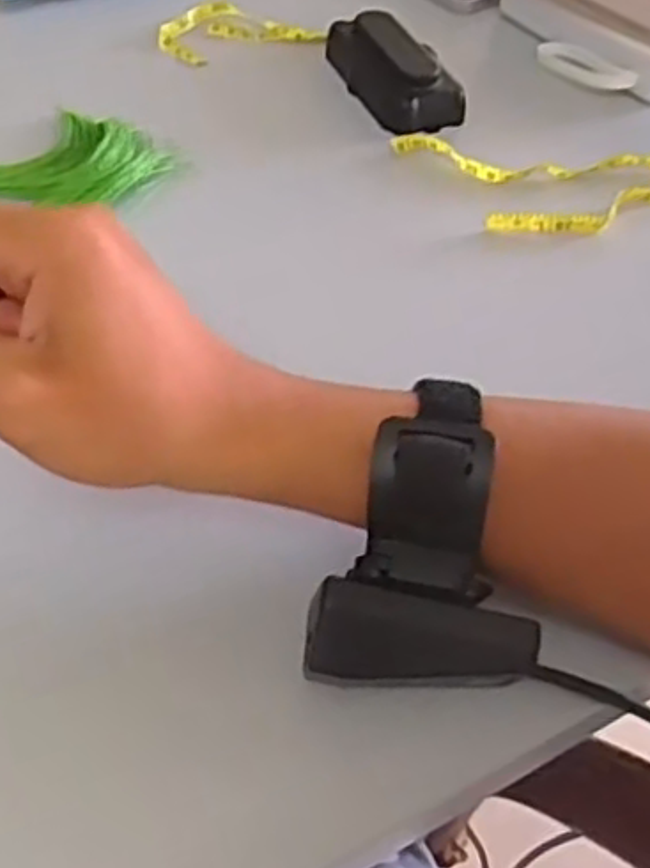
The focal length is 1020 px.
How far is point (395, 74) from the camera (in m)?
0.570
